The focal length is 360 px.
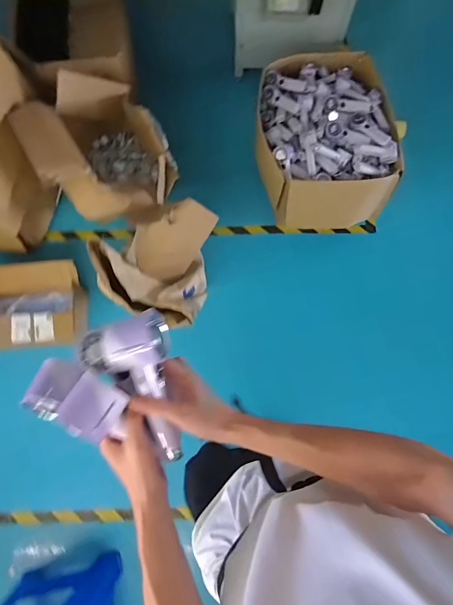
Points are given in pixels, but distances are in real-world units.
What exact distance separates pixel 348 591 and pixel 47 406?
1.259ft

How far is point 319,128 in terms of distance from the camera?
1506mm

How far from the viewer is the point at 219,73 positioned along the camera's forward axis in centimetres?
225.1

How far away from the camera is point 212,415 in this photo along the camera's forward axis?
1.437ft

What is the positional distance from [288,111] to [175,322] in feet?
3.334

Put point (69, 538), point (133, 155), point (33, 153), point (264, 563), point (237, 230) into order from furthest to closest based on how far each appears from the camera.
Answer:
point (237, 230) > point (133, 155) > point (69, 538) > point (33, 153) > point (264, 563)

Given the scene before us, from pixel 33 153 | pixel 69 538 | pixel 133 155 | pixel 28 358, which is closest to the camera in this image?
pixel 33 153

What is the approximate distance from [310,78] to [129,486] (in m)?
1.747

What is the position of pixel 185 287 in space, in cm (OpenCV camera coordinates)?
(-16.6, -6.1, 144.3)

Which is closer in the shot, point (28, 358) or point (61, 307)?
point (61, 307)

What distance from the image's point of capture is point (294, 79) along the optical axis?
152.8 cm

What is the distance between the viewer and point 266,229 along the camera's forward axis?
5.723 ft

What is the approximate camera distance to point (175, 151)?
8.666ft

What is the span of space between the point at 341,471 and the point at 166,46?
252.3 centimetres

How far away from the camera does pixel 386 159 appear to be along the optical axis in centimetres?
146.5

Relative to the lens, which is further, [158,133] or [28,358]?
[28,358]

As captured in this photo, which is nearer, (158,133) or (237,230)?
(158,133)

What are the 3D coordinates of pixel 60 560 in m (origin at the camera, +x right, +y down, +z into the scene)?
(-0.621, 0.964, 1.341)

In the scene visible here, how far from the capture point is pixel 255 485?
21.09 inches

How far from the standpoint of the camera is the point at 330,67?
1.633m

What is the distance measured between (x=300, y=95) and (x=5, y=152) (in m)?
1.180

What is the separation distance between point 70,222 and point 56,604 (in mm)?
1523

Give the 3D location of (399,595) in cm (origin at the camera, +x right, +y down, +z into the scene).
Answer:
(11.1, 18.8, 23.1)
